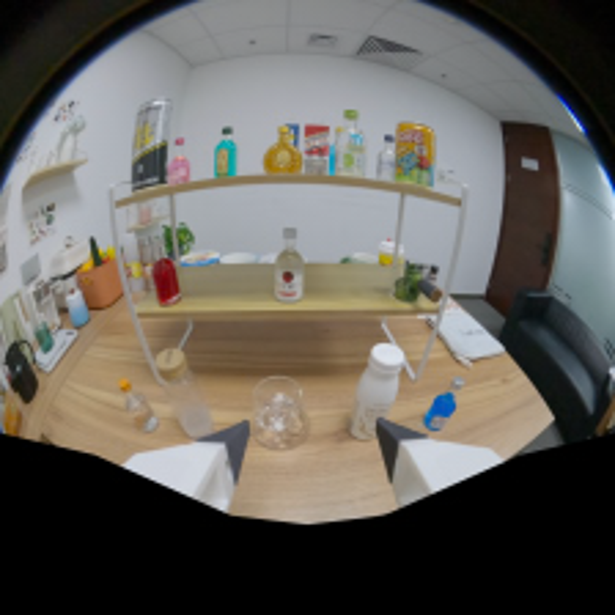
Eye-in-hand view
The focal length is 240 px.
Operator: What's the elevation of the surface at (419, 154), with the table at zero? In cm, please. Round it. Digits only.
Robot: 37
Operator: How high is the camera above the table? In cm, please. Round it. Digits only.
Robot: 31
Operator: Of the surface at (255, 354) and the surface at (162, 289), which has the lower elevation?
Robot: surface at (255, 354)
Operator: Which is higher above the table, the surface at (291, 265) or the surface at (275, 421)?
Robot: surface at (291, 265)
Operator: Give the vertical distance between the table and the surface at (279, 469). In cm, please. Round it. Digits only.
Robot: 0
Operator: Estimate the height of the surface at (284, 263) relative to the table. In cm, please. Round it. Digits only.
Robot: 22
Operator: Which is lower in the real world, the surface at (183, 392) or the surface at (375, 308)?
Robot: surface at (183, 392)
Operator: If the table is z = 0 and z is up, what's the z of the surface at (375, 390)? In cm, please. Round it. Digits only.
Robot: 11
